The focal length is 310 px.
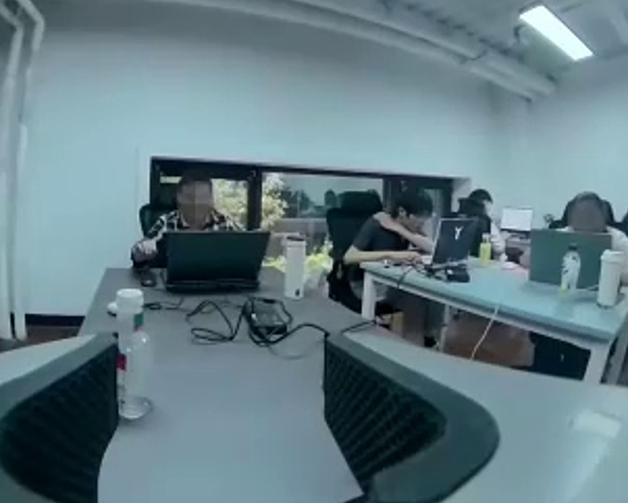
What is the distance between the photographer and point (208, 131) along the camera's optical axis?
7.003ft

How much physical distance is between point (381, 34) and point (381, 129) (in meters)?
0.945

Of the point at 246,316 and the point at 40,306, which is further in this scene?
the point at 40,306

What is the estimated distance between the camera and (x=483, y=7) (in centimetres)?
241.0

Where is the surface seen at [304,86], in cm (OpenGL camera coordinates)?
(-2.4, 139.3, -245.8)

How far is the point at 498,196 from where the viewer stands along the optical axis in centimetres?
412.4

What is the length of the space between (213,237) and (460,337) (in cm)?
241.6

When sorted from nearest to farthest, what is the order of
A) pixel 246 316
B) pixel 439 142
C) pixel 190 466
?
pixel 190 466
pixel 246 316
pixel 439 142

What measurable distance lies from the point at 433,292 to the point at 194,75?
6.909 ft

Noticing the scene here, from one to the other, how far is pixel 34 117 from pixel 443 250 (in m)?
2.681

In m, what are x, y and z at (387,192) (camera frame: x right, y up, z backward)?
(0.790, 0.605, -3.357)

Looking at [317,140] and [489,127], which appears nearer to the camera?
[317,140]

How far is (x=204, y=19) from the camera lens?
191.8cm

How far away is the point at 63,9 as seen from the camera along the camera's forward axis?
4.414 ft

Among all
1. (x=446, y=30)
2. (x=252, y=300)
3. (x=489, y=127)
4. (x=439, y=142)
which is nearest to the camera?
(x=252, y=300)

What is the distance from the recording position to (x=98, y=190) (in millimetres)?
1792

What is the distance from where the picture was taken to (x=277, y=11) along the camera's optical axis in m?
1.742

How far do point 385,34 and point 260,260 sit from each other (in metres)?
2.148

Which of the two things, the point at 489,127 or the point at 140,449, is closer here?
the point at 140,449

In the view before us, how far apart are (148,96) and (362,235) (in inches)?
70.11

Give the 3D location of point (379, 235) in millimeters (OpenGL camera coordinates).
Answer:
(395, 89, -1949)

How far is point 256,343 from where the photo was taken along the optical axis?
74.2 centimetres

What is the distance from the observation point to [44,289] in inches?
66.87
